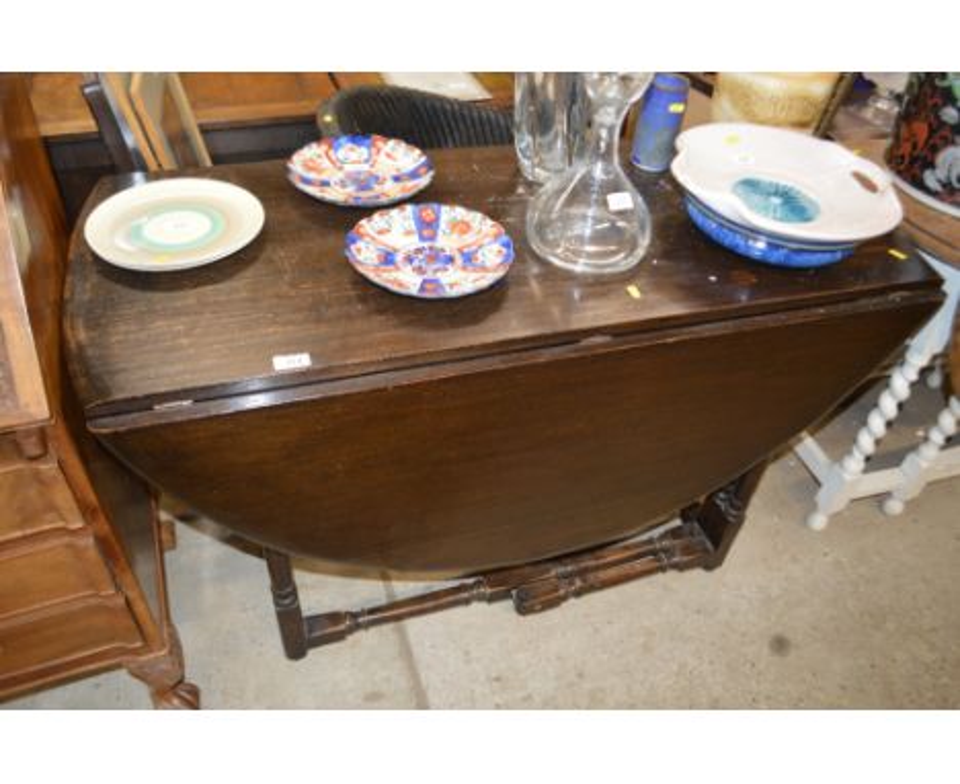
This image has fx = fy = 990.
Question: camera distance: the spot at pixel (595, 670) less than the clear glass decanter near (595, 191)? (yes/no)
Answer: no

Question: How far back from the lens is the spot at pixel (292, 647)?
Answer: About 1.57 meters.

Question: Based on this photo, what's the distance between the clear glass decanter near (595, 191) and the spot at pixel (468, 475)?
Answer: It's about 0.41 meters.

Question: how far away is the patterned ceramic dish near (786, 183) from the camera in this shot
Answer: 1.37 meters.

Question: What's the depth of the spot at pixel (468, 475) in this frame?
Answer: I'd estimate 1.23 meters.

